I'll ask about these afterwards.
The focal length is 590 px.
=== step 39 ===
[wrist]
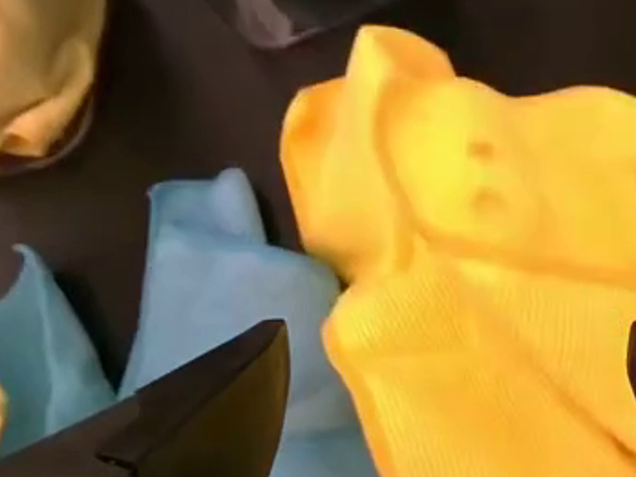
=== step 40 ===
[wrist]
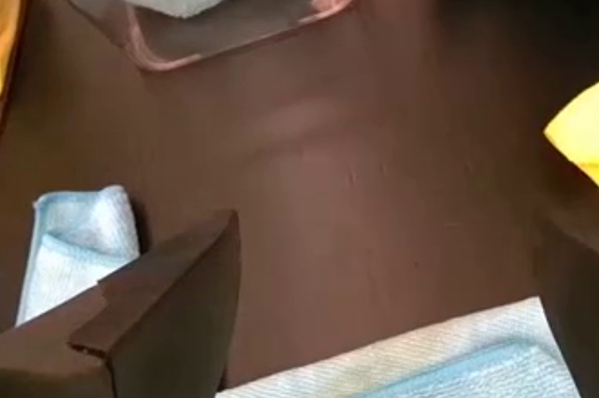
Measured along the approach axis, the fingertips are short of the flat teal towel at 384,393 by 88 mm.
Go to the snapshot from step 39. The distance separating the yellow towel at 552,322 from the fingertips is 77 mm.
